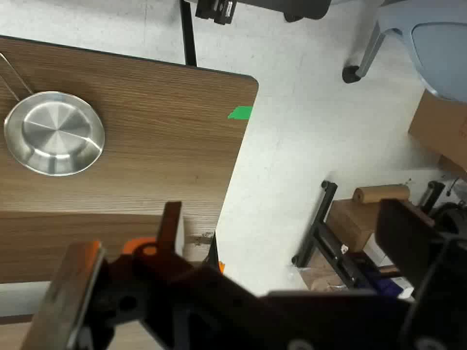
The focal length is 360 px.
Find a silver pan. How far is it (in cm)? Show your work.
Position in the image: (54, 131)
Endpoints: (13, 156), (51, 91)
Apparent size = √((51 - 13)² + (156 - 91)²) = 75 px
True size ≈ 11.6 cm
Distance from the camera = focal length × true size / apparent size = 360 × 11.6 / 75 = 55.7 cm
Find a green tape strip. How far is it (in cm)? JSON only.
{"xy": [242, 112], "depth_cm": 61.1}
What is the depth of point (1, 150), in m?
0.529
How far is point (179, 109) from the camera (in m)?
0.576
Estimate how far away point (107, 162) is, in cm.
58.6
